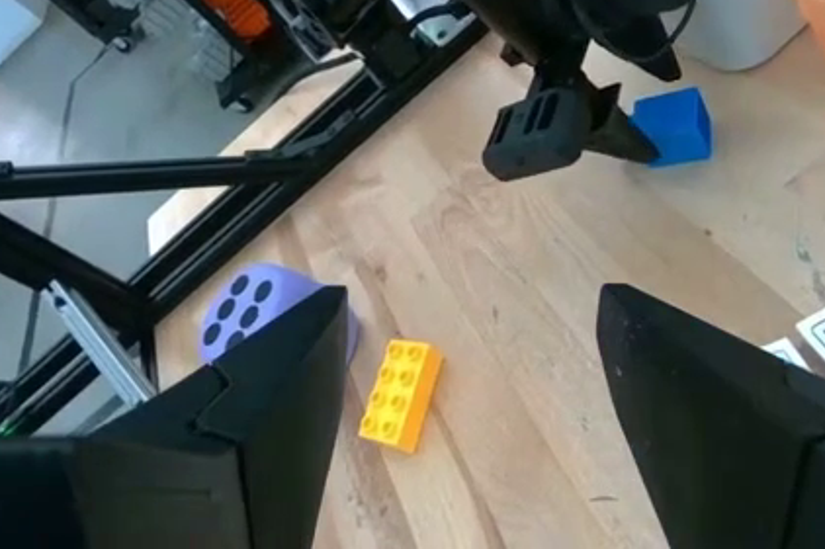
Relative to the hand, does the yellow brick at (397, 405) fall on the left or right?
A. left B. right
A
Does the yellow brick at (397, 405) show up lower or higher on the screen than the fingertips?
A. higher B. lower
B
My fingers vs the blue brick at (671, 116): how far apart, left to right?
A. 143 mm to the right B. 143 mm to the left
A
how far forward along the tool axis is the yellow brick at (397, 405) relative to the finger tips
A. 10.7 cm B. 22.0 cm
B
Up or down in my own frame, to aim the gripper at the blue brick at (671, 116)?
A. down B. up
A
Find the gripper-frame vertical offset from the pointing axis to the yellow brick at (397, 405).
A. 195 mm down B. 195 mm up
A
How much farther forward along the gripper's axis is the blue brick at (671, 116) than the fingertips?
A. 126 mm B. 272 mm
B
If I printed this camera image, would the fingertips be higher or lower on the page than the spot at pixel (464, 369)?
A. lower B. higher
B
